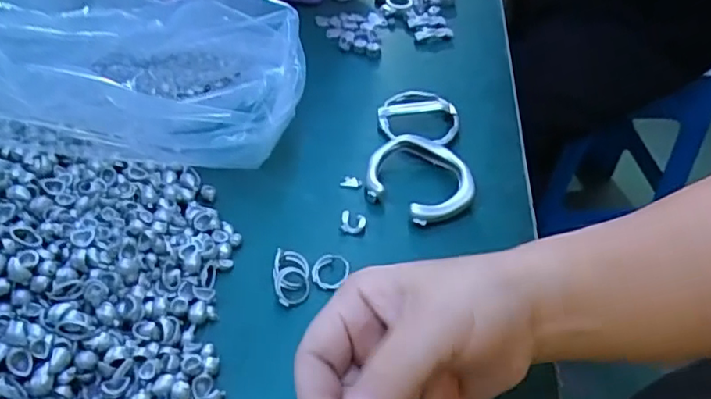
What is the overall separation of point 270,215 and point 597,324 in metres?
0.20

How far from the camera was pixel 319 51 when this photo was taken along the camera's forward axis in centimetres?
52.0

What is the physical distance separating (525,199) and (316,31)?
251 millimetres

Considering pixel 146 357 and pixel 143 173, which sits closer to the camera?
pixel 146 357

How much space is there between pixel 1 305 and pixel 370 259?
0.644 feet

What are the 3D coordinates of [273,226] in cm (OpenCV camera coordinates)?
(-5.1, 1.6, 38.2)

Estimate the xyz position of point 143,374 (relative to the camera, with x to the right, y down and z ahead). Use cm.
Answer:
(-10.0, 8.3, 29.2)

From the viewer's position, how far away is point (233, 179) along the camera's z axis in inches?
15.97

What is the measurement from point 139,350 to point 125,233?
73 mm

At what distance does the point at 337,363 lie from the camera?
0.823ft

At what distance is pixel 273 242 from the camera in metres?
0.37

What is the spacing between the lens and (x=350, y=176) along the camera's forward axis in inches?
16.33

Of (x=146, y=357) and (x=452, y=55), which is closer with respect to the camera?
(x=146, y=357)

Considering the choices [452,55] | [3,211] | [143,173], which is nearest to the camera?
[3,211]

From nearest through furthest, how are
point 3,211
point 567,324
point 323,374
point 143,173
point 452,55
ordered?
point 323,374, point 567,324, point 3,211, point 143,173, point 452,55

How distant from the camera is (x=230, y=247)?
0.36 metres

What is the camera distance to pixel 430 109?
450 mm

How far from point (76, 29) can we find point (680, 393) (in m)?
0.41

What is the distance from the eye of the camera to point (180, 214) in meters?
0.37

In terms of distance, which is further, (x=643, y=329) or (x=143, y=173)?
(x=143, y=173)

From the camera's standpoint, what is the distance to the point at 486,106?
0.47 metres

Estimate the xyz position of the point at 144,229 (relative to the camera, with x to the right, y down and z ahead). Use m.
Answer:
(-0.119, 0.017, 0.348)
